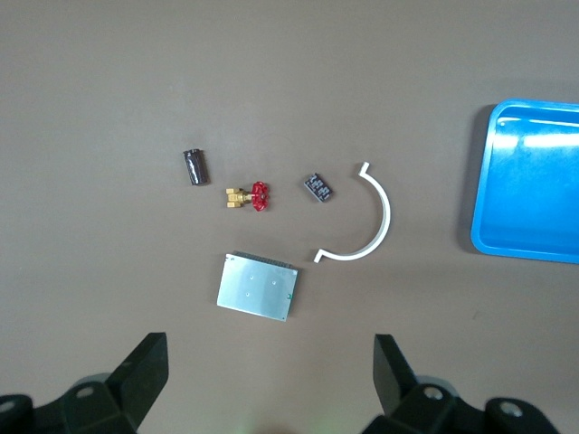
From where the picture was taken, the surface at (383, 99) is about 0.613 meters away.
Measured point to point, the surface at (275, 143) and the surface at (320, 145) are 0.081 meters apart.
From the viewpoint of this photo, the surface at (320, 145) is 0.628 meters away.
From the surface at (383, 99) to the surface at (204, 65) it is 0.321 meters.
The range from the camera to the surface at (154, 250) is 0.666 meters.
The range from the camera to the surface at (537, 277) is 0.638 meters.
